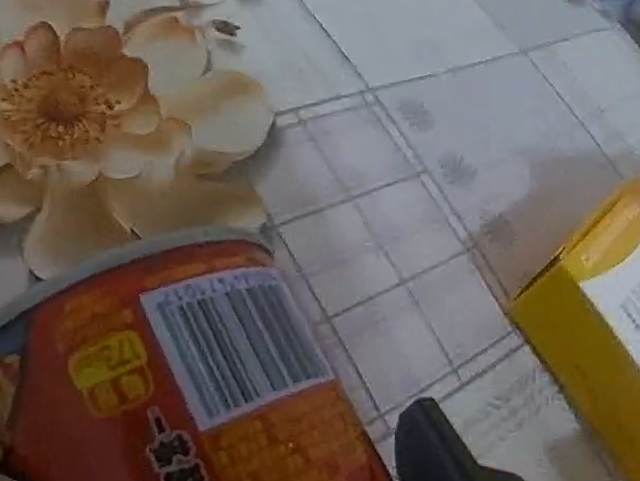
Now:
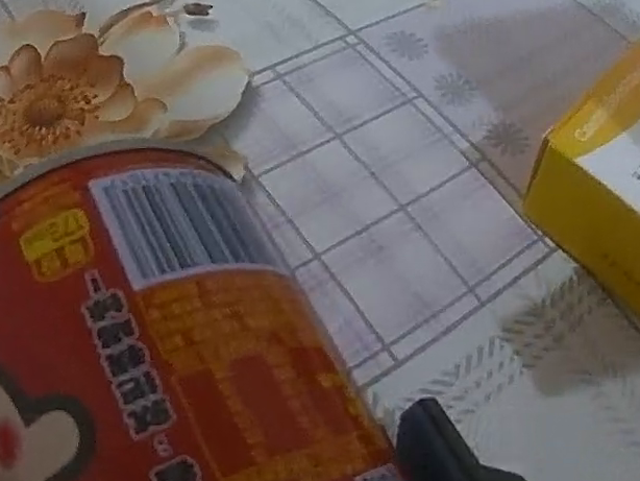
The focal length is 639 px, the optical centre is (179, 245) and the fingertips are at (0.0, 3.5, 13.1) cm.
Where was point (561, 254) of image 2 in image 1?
[529, 349]
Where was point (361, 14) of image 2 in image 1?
[378, 72]
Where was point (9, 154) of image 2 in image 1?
[22, 148]
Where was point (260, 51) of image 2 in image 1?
[283, 90]
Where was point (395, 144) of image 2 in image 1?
[402, 217]
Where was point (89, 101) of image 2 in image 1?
[110, 106]
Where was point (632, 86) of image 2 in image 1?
[627, 220]
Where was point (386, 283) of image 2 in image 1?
[384, 353]
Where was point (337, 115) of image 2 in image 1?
[352, 176]
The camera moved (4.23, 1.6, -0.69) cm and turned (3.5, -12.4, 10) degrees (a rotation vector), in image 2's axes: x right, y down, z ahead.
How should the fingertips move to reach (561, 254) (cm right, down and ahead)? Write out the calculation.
Same point in image 1: (529, 349)
Lens distortion: large, but it has little effect on this depth
Corrected for the turn = (529, 349) rotated by (-3.5, 12.4, -10) degrees = (761, 323)
Disparity in x = 761 − 561 = 200 px
Pixels from centre = 761 − 179 = 582 px
Depth = (focal length × move right − pixels from centre × move ahead) / disparity = (639 × 4.23 − 582 × (-0.69)) / 200 = (2702.97 − (-401.58)) / 200 = 3104.55 / 200 = 15.5 cm
Right of the camera ≈ 10.6 cm
Down from the camera ≈ 0.2 cm
Offset = (right, down, depth) − fingertips = (10.6, 0.2, 15.5) − (0.0, 3.5, 13.1) = (10.6, -3.3, 2.4) cm
Between the fingers? no
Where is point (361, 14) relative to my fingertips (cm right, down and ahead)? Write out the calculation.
Same point in image 1: (378, 72)
Lens distortion: large, but it has little effect on this depth
Corrected for the turn = (378, 72) rotated by (-3.5, 12.4, -10) degrees = (504, 53)
Disparity in x = 504 − 361 = 143 px
Pixels from centre = 504 − 179 = 325 px
Depth = (focal length × move right − pixels from centre × move ahead) / disparity = (639 × 4.23 − 325 × (-0.69)) / 143 = (2702.97 − (-224.25)) / 143 = 2927.22 / 143 = 20.5 cm
Right of the camera ≈ 6.3 cm
Down from the camera ≈ -8.0 cm
Offset = (right, down, depth) − fingertips = (6.3, -8.0, 20.5) − (0.0, 3.5, 13.1) = (6.3, -11.5, 7.4) cm
Between the fingers? no
